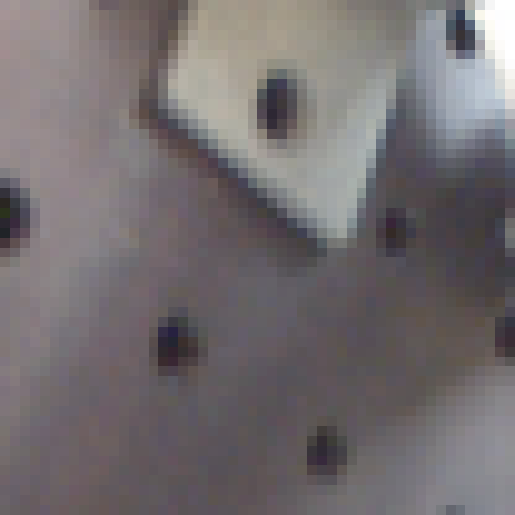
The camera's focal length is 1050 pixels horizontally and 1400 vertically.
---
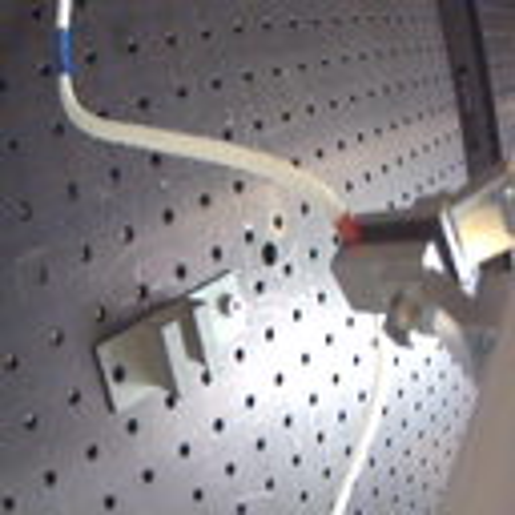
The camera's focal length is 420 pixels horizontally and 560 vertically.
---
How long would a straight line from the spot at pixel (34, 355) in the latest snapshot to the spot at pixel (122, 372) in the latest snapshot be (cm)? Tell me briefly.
Looks like 5 cm.
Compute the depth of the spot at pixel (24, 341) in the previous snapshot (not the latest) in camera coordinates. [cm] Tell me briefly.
Somewhere near 11 cm.
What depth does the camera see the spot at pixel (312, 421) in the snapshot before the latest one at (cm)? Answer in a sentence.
Its depth is about 13 cm.
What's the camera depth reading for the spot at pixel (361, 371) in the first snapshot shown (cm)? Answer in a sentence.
The depth is 14 cm.
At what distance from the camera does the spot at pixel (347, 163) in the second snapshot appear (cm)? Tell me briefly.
About 31 cm from the camera.
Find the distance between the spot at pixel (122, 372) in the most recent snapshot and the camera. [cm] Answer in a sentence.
It's about 21 cm away.
